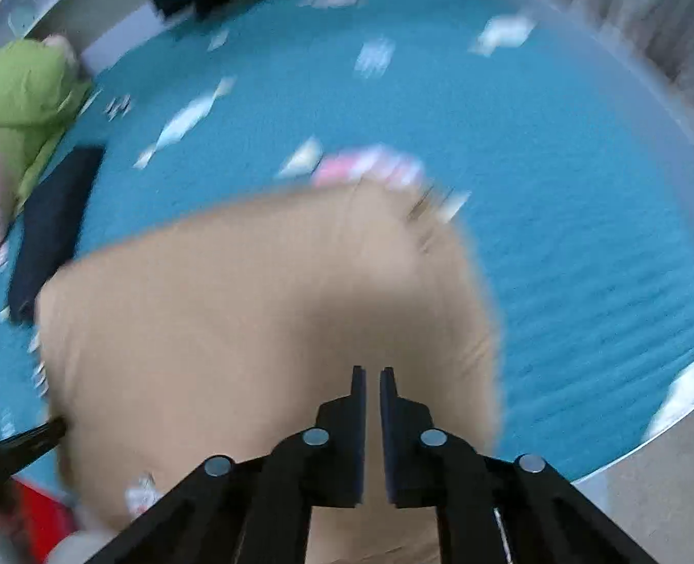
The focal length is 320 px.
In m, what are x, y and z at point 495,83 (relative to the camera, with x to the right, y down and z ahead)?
(0.176, -0.249, 0.303)

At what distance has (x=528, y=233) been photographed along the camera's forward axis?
0.770ft

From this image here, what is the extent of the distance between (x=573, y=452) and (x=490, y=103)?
1.174 ft

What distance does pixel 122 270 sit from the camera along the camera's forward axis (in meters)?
0.269

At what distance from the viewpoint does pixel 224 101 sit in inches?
14.85

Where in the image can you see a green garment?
(14, 101)

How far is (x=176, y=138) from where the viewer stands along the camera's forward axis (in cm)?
37.0

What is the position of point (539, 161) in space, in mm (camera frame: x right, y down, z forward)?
(188, -123, 256)

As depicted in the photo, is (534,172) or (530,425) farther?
(534,172)

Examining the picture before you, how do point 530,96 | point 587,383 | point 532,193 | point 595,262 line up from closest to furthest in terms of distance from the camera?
point 587,383 → point 595,262 → point 532,193 → point 530,96

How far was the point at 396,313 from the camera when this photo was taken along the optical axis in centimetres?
21.5

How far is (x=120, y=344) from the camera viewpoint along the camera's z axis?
24.5cm

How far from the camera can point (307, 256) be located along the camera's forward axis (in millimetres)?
235

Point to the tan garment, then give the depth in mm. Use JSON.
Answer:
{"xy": [265, 322], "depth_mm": 227}

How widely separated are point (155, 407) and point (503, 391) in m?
0.281

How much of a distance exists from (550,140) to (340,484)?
0.355m

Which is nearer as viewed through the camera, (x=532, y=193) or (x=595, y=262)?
(x=595, y=262)

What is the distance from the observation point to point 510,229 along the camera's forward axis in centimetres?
23.9

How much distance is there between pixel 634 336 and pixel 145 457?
0.440 meters
